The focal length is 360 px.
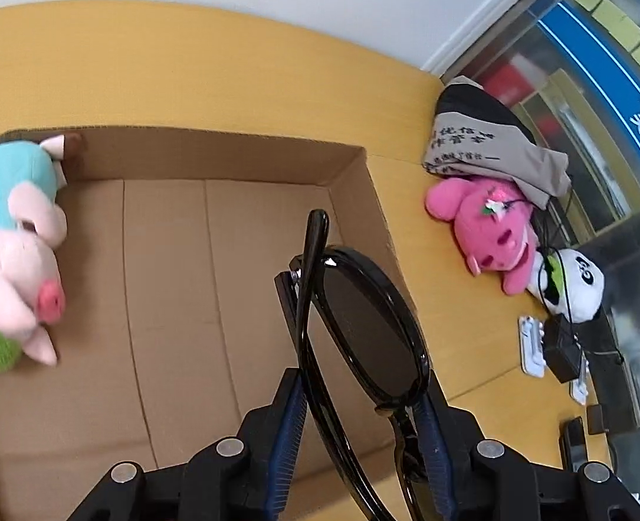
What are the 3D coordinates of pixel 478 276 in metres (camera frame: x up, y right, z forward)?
(-0.024, 0.266, 0.570)

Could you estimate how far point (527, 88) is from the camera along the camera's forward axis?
2.556 feet

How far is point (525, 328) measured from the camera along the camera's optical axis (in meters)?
0.55

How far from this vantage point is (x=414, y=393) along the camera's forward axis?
3.75 inches

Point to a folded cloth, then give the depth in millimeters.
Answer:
(487, 142), 591 millimeters

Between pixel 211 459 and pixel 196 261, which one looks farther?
pixel 196 261

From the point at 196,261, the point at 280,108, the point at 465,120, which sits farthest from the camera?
the point at 465,120

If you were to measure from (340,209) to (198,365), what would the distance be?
25.8 centimetres

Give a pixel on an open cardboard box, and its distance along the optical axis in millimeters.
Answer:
(174,302), 323 millimeters

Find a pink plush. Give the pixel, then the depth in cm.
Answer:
[487, 230], 50.7 cm

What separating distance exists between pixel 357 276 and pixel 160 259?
0.29m

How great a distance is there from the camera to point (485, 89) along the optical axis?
0.90 m

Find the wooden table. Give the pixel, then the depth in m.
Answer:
[244, 65], 0.542 m

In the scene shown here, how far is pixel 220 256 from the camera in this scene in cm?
36.6

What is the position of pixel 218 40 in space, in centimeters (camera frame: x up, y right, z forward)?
(39.4, -19.0, 54.6)

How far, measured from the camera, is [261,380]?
12.90 inches

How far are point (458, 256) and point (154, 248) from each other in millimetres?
456

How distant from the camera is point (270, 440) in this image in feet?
0.27

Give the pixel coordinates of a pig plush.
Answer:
(9, 254)

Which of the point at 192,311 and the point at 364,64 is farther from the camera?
the point at 364,64

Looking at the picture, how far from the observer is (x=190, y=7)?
0.56m

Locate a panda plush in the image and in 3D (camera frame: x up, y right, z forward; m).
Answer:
(568, 283), at (-0.038, 0.474, 0.574)

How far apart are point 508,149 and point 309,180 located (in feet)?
1.25
